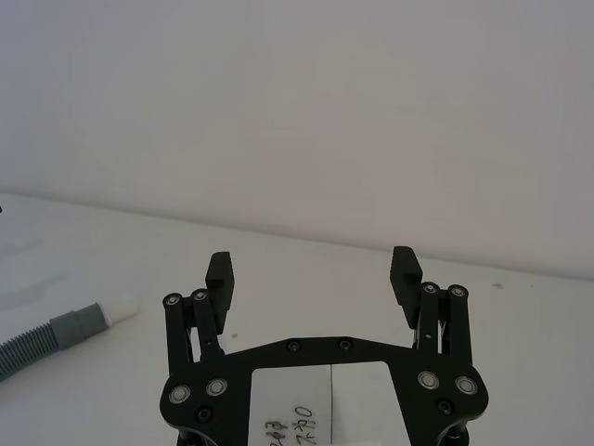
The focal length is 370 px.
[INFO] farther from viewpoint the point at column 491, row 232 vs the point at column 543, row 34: The point at column 491, row 232
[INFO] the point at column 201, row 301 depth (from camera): 0.145 metres
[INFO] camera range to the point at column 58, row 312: 0.381 metres
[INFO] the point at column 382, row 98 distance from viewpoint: 0.415 metres
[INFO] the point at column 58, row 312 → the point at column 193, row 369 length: 0.351 metres
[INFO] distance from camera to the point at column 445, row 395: 0.106 metres
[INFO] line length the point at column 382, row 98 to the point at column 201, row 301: 0.348 metres
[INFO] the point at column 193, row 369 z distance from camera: 0.113 metres
